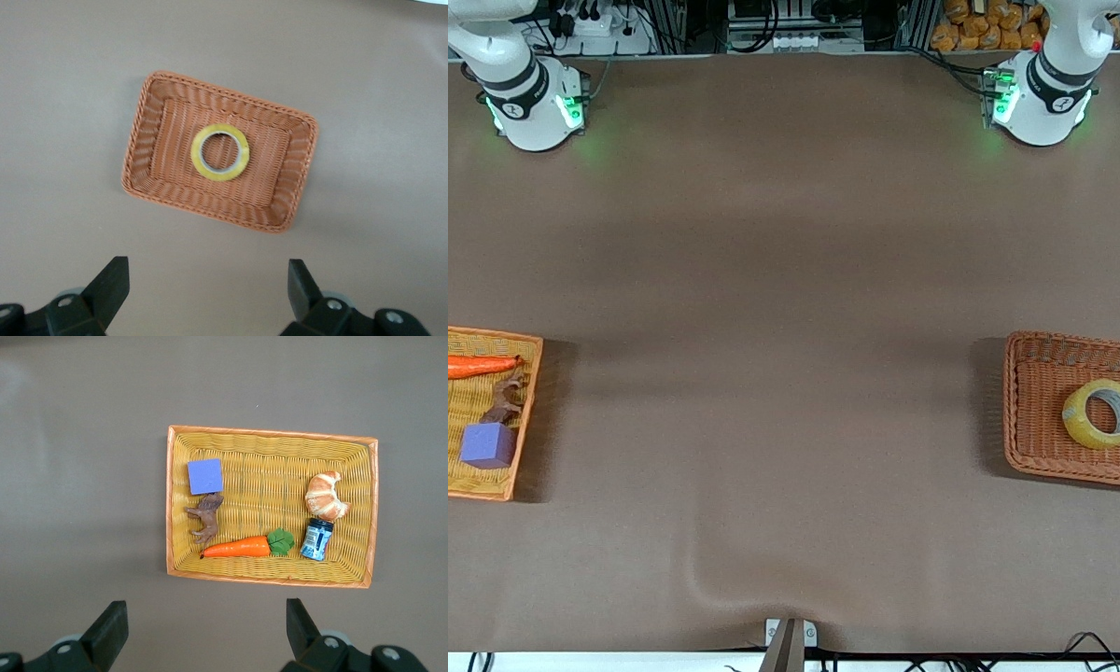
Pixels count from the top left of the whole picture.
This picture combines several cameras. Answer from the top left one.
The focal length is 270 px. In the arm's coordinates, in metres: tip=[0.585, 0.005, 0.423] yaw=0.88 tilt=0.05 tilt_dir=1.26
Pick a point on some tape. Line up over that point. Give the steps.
Tape: at (220, 152)
Spot straight below the gripper: (213, 186)
Error right in the image ≈ 0.018 m
Error up in the image ≈ 0.073 m
Image right, in the arm's axes = (cos(yaw), sin(yaw)) = (cos(0.88), sin(0.88)) = (0.637, 0.771)
Image up, in the arm's axes = (-sin(yaw), cos(yaw)) = (-0.771, 0.637)
Move = error right × image right + error up × image up = 0.018 × (0.637, 0.771) + 0.073 × (-0.771, 0.637) = (-0.045, 0.060) m
Target = tip + move = (0.585, 0.005) + (-0.045, 0.060) = (0.540, 0.065) m
Length of the move = √((-0.045)² + 0.060²) = 0.075 m
Lined up already (within 0.02 m)? 0.075 ≥ 0.02, so no
